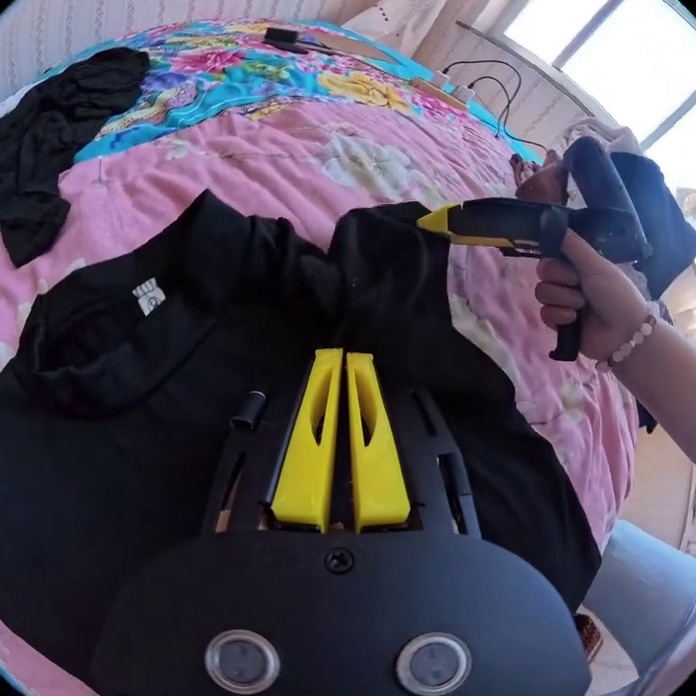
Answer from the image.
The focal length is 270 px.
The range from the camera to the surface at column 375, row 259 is 20 centimetres.
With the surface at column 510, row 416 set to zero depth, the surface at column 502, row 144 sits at 35 centimetres.
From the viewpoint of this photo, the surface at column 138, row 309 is 14 centimetres away.
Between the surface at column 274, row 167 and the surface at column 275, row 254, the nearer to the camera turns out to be the surface at column 275, row 254.
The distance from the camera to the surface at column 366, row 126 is 32 centimetres.
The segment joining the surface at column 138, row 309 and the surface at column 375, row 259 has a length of 17 centimetres.
